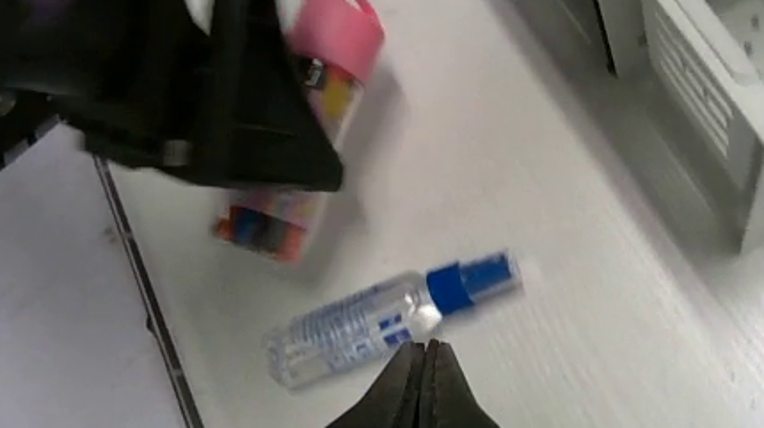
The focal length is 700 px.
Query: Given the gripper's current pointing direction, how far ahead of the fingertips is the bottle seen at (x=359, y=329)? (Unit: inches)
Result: 4.3 in.
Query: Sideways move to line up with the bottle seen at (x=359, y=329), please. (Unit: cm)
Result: Left: 4.1 cm.
